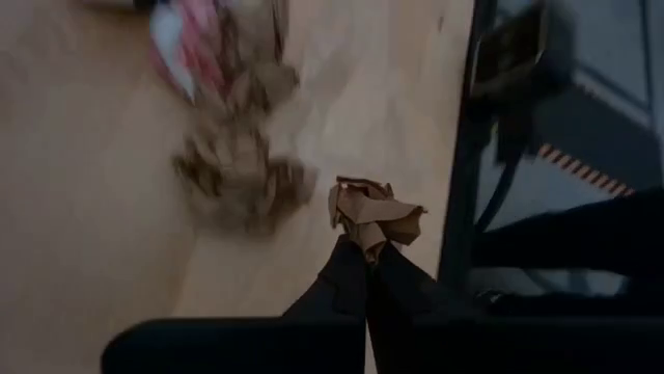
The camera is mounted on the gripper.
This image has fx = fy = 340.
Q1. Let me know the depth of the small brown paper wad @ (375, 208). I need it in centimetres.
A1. Looks like 9.8 cm.

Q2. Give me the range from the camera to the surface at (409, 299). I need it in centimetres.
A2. I'd say 6.4 cm.

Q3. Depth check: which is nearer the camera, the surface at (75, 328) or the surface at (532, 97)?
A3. The surface at (75, 328).

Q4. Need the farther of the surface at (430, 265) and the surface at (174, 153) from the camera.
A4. The more distant is the surface at (430, 265).

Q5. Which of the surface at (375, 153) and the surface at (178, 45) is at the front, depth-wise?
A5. Closer: the surface at (178, 45)

